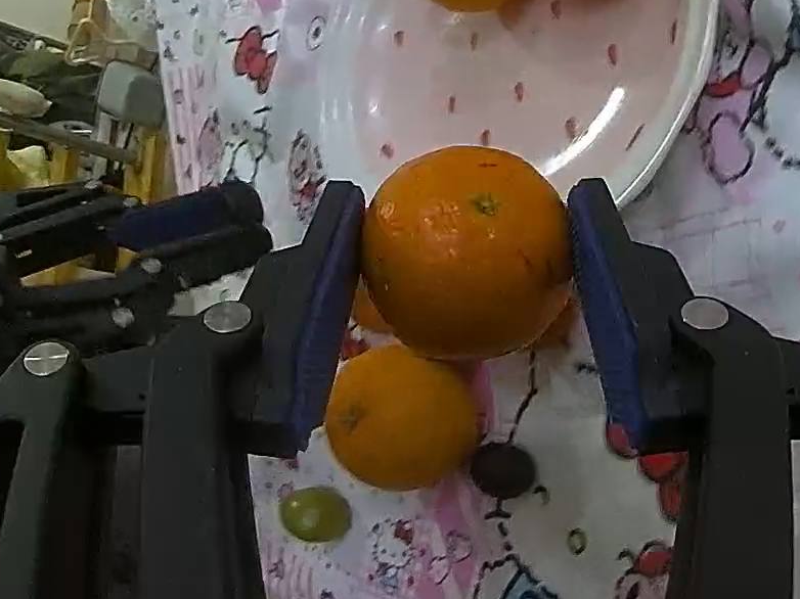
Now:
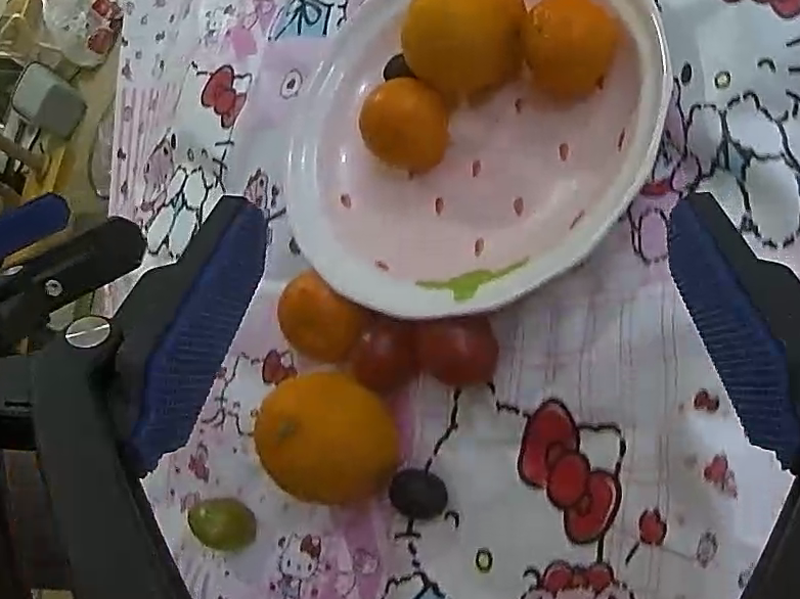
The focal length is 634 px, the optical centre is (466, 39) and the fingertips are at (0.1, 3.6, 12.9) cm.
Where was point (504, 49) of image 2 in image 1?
out of view
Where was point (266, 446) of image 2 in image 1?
[336, 431]
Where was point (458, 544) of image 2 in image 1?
[549, 523]
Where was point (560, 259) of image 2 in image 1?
[619, 189]
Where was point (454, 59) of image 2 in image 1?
out of view
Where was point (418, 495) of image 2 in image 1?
[500, 473]
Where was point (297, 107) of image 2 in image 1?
[323, 57]
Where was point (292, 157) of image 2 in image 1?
[324, 112]
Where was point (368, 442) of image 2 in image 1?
[442, 418]
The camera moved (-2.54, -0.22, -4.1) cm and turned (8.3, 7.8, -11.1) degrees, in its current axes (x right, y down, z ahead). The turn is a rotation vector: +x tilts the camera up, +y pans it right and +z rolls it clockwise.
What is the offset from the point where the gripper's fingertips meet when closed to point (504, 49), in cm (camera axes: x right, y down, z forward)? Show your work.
In image 1: out of view, so can't triangulate
Depth by eye ≈ 28.7 cm
Right of the camera = (x - centre x) · depth / focal length = (504 - 466) · 28.7 / 634 = 1.7 cm
Down from the camera = (y - centre y) · depth / focal length = (49 - 39) · 28.7 / 634 = 0.5 cm
Offset = (right, down, depth) - fingertips = (1.7, 0.5, 28.7) - (0.1, 3.6, 12.9) = (1.6, -3.1, 15.8) cm
Would closing now pinch that exact spot? no
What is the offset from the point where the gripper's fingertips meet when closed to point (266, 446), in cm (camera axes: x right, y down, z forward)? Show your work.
In image 1: (336, 431)
Lens distortion: large, but it has little effect on this depth
Corrected for the turn = (336, 431) rotated by (-8.3, -7.8, 11.1) degrees = (127, 547)
Parallax in x = 127 - 266 = -139 px
Pixels from centre = 127 - 466 = -339 px
Depth = (focal length · move right - pixels from centre · move ahead) / parallax = (634 · (-2.54) - (-339) · (-4.1)) / (-139) = (-1610.36 - 1389.9) / (-139) = -3000.26 / (-139) = 21.6 cm
Right of the camera ≈ -8.4 cm
Down from the camera ≈ 17.1 cm
Offset = (right, down, depth) - fingertips = (-8.4, 17.1, 21.6) - (0.1, 3.6, 12.9) = (-8.5, 13.5, 8.7) cm
Would closing now pinch that exact spot? no
